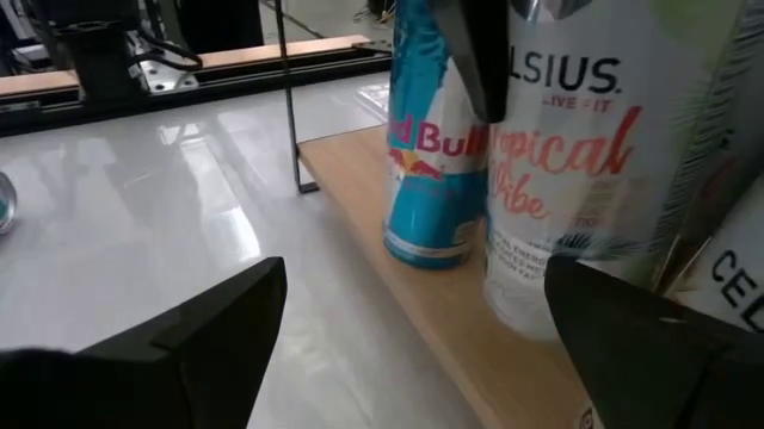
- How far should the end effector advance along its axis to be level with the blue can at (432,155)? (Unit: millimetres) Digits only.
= 63
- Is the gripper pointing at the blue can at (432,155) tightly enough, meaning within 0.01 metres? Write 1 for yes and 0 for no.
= 0
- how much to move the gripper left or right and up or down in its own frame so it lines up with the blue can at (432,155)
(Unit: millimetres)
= 11 to the right, 22 up
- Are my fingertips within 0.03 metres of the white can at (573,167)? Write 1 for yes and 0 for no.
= 0
